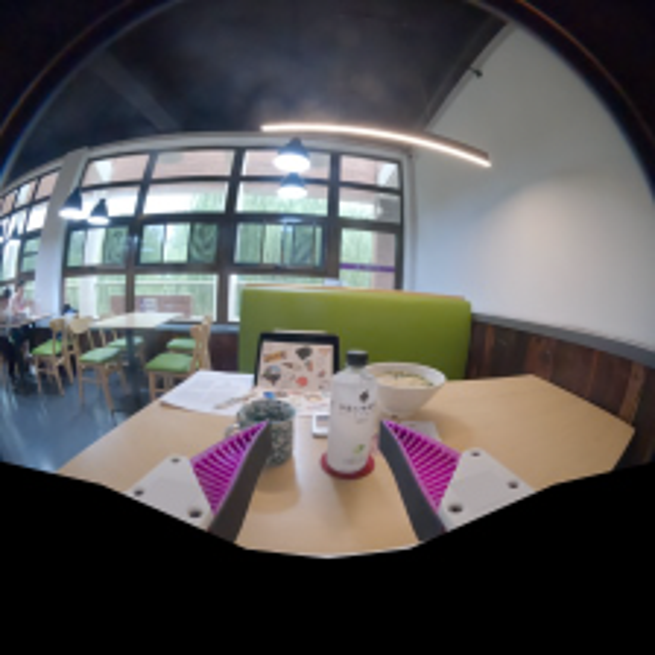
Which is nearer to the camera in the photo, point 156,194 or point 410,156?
point 156,194

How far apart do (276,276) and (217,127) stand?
2.281m

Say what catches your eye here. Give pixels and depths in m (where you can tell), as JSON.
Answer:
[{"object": "small clear water bottle", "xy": [352, 419]}, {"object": "long light strip", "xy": [375, 133], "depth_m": 0.962}, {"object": "white bowl", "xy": [402, 378], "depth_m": 0.623}, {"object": "dark glass cup", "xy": [279, 434]}, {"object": "tablet-like screen", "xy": [296, 364], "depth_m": 0.757}, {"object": "light wooden worktop", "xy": [542, 419]}]

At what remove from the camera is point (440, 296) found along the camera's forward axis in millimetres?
1406

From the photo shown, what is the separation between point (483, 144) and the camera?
49.84 inches

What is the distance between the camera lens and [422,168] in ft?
8.394

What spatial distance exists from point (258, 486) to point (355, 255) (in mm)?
3199

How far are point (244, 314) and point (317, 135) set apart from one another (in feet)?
9.082

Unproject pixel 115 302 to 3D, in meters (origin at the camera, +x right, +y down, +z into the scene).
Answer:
(-2.921, -0.320, 2.539)

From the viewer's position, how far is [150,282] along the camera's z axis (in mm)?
2726

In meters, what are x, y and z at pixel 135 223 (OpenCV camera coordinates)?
(-2.595, -1.375, 2.457)

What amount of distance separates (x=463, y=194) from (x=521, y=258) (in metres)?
0.963

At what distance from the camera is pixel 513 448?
0.369 m

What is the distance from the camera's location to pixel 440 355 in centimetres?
140.2

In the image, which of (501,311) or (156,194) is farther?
(156,194)

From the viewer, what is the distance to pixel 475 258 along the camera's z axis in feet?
5.564

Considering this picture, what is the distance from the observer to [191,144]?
94.87 inches

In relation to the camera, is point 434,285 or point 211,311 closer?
point 434,285
